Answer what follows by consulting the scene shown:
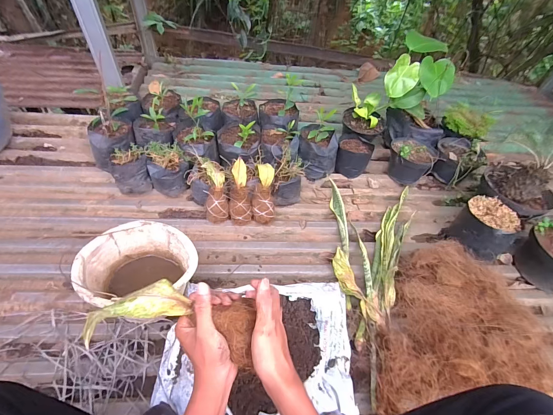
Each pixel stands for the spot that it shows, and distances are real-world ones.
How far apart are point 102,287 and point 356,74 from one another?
1668mm

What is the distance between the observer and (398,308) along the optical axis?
73.3 centimetres

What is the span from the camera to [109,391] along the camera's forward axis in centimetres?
60.6

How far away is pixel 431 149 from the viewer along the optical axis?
108.3cm

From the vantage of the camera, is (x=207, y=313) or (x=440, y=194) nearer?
(x=207, y=313)

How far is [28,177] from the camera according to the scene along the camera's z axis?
0.996 m

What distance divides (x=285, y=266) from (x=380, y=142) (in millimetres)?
800

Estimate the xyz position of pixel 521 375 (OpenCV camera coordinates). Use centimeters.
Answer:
(48.7, 33.4, 57.1)

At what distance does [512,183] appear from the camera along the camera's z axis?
2.982 ft

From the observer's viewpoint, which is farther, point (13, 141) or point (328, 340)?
point (13, 141)

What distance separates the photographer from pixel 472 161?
1058 millimetres

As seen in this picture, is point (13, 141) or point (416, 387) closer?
point (416, 387)

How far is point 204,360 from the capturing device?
1.138 feet

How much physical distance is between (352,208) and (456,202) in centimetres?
39.0

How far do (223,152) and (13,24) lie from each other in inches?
69.99

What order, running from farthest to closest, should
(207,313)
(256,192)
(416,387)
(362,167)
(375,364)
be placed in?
(362,167), (256,192), (375,364), (416,387), (207,313)

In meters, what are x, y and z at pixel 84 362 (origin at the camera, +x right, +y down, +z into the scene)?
(-0.427, 0.343, 0.637)

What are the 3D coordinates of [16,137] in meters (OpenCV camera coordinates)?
(-1.016, -0.274, 1.122)

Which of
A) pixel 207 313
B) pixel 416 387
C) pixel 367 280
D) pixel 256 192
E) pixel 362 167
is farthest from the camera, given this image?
pixel 362 167

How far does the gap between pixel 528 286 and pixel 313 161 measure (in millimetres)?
757

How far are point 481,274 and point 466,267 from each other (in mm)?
39

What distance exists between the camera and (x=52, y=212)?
925 mm

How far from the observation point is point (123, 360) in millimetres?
649
